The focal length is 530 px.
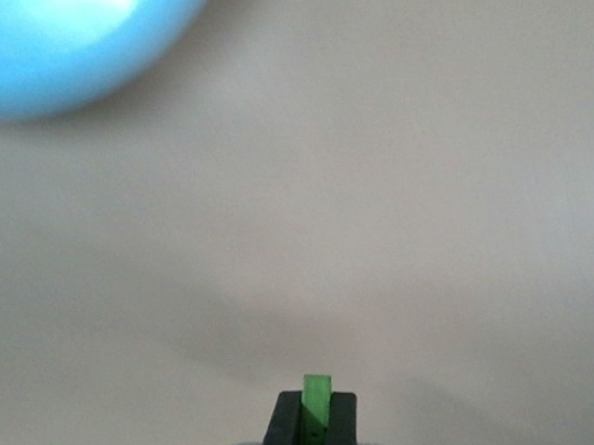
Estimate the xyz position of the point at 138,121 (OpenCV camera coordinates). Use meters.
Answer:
(-0.064, -0.041, 0.224)

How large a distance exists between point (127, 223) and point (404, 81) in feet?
0.418

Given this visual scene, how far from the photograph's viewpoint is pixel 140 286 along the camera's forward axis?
0.230 metres

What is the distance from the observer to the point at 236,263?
223mm

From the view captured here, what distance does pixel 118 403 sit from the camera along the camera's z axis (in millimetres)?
235

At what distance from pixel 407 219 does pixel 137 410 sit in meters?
0.142

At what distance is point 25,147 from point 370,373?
0.562ft

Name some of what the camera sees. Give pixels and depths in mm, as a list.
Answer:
- thin green letter [315, 390]: 150 mm
- blue plate [32, 4]: 220 mm

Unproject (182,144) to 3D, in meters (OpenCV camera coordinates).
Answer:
(-0.046, -0.032, 0.222)

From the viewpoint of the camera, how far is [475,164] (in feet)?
0.681

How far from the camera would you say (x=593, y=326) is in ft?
0.672

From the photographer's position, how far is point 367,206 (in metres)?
0.214

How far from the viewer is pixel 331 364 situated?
22.1 centimetres

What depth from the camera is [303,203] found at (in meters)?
0.218

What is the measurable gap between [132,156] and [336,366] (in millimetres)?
121
